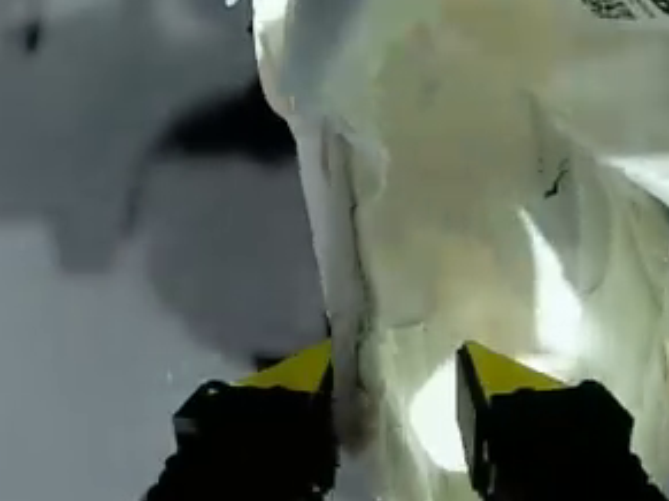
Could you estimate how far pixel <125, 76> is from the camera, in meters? Around 0.182 meters.
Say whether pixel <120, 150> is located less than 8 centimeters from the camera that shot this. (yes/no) No.
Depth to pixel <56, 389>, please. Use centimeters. Around 20.4 centimeters.
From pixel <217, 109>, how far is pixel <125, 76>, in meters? Around 0.046 meters.
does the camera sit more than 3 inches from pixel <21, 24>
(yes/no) Yes.
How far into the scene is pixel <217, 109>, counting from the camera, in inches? Around 7.1 inches.
